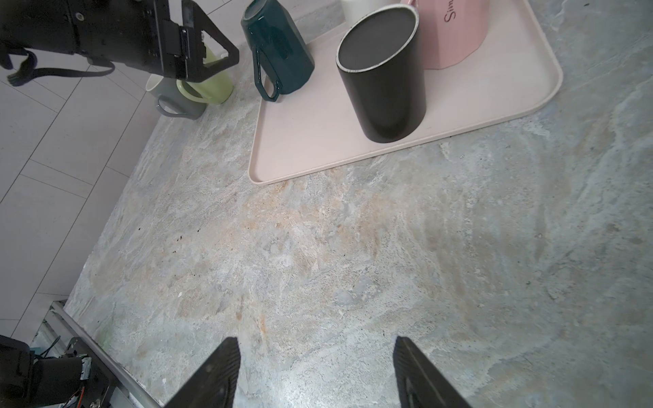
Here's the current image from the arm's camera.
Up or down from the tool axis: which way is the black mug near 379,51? Up
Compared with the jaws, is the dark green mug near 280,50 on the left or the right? Left
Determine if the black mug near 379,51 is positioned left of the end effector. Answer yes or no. No
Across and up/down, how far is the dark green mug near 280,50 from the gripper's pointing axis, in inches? 2.4 in to the left / 5.8 in up
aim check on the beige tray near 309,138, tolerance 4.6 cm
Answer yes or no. Yes
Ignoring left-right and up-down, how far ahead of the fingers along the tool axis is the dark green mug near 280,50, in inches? 14.9 in
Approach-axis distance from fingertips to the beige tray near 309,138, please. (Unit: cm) 31.2 cm
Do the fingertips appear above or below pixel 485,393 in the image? Above
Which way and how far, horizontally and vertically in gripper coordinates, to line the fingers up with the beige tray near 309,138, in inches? 0.5 in to the left / 1.2 in up
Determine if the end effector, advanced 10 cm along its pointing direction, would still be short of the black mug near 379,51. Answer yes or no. Yes
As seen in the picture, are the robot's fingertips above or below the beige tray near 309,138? Below
